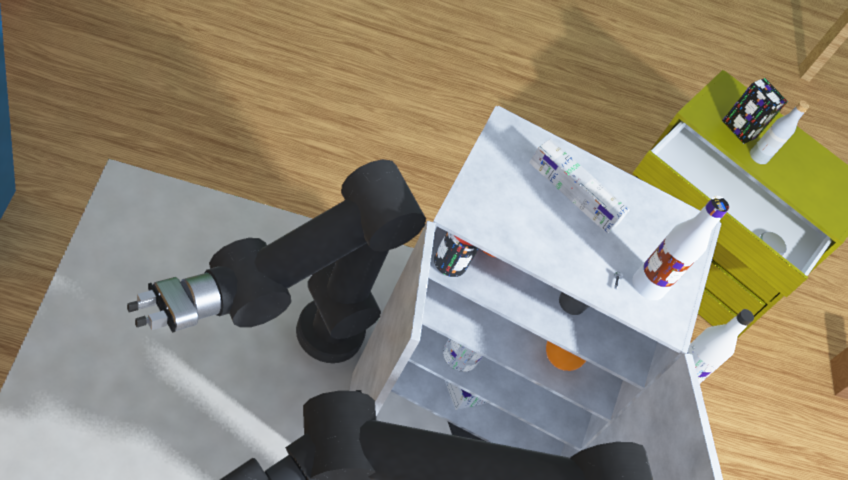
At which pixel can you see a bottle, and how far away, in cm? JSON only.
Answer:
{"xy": [678, 251], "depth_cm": 150.1}

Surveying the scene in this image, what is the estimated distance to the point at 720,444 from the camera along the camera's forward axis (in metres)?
2.989

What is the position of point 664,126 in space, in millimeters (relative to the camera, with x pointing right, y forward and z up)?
(940, 3772, 444)

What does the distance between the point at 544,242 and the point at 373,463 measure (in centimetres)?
48.5

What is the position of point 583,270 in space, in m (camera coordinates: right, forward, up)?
(0.264, 1.598, -0.051)

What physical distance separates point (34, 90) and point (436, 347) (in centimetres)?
179.3

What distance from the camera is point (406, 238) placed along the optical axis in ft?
5.522

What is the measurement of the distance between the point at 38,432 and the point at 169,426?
230 millimetres

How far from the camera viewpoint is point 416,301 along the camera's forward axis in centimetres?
146.8

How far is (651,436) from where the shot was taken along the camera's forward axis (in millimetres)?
1629

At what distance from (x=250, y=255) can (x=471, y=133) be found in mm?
1885

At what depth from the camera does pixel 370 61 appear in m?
3.513

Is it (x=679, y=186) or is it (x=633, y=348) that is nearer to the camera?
(x=633, y=348)

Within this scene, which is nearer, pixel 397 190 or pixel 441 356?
pixel 397 190

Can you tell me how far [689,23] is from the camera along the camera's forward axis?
4211 mm

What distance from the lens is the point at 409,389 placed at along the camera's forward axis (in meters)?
1.998

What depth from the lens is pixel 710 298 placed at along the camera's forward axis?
3.179 meters

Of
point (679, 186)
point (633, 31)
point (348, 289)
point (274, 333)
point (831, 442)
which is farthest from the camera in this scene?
point (633, 31)
